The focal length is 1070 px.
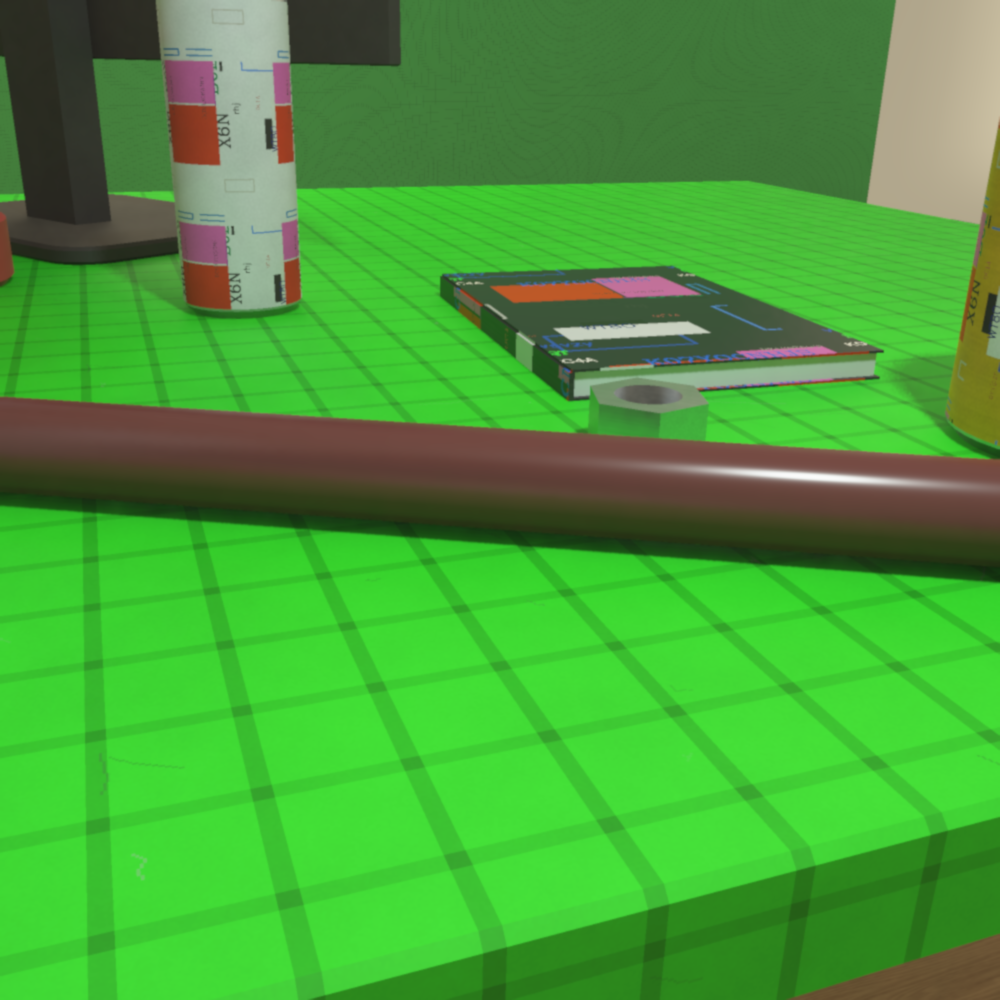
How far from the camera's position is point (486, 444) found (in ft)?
0.826

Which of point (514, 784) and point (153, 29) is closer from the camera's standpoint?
point (514, 784)

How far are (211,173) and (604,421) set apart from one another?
0.769 feet

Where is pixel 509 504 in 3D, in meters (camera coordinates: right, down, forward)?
(0.002, 0.001, 0.250)

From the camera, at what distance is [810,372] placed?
394 mm

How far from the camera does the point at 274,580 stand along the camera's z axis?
237 millimetres

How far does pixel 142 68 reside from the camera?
3.008 metres

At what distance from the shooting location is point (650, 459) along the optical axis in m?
0.246

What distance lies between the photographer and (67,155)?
2.113 feet

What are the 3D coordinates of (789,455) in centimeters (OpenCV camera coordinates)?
(6.6, -1.0, 24.5)

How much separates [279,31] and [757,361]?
24.0 cm

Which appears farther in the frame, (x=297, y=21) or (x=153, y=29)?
(x=153, y=29)

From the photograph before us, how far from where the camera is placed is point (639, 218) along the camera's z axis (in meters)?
0.815

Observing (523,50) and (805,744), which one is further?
(523,50)

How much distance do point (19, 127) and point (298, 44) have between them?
0.234 metres

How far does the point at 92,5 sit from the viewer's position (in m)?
0.630

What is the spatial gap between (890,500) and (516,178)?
3.787 m
